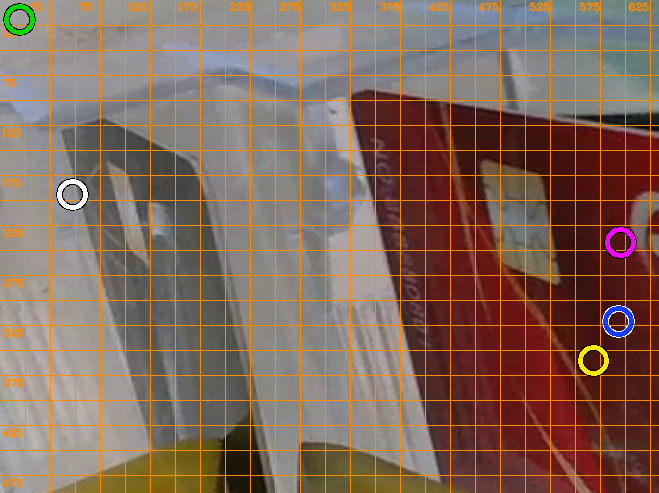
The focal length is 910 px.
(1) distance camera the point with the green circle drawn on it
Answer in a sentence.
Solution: The camera is 13.2 cm from the point with the green circle drawn on it.
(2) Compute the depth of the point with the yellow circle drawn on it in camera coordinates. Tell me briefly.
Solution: Looks like 8.6 cm.
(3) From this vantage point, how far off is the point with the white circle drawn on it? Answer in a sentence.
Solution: I'd estimate 14.2 cm.
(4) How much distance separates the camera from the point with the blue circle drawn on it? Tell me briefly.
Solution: Around 8.1 cm.
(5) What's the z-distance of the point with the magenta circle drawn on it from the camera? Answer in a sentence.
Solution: The camera is 7.7 cm from the point with the magenta circle drawn on it.
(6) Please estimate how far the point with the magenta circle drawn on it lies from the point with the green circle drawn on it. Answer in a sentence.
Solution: My estimate is 9.6 cm.
